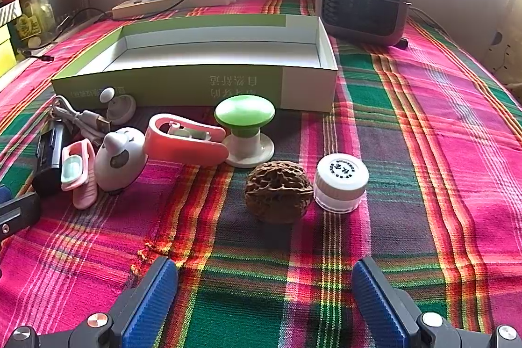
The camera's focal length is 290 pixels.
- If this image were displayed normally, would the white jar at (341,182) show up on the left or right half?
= right
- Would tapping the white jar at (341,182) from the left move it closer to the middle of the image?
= no
